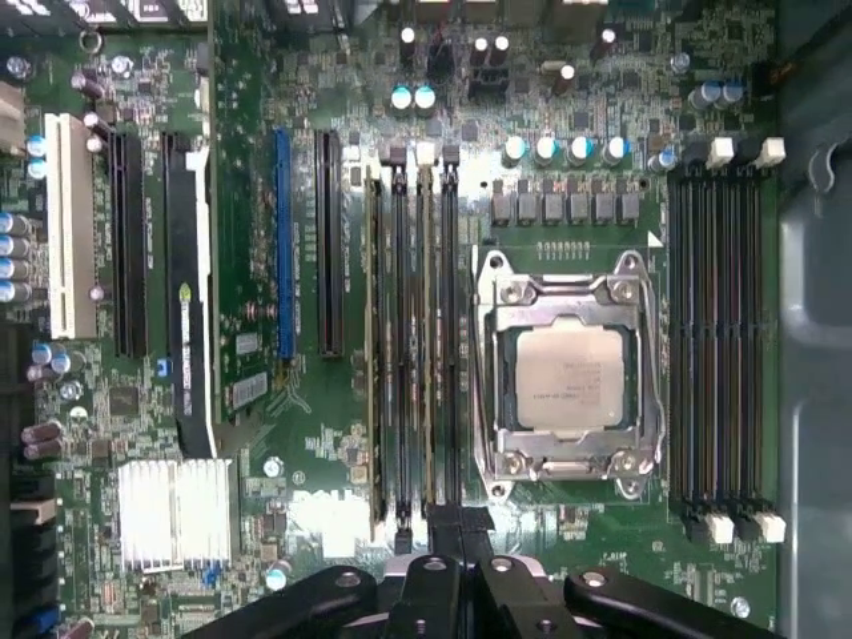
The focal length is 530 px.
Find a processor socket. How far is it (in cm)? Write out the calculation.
Position in the image: (566, 376)
Endpoints: (567, 276), (567, 478)
Size in the image = 478 - 276 = 202 px
Actual size ≈ 8.2 cm
Depth = focal length × actual size / size in the image = 530 × 8.2 / 202 = 21.5 cm
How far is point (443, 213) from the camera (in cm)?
21.4
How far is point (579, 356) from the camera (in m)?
0.211
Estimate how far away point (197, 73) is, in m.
0.214
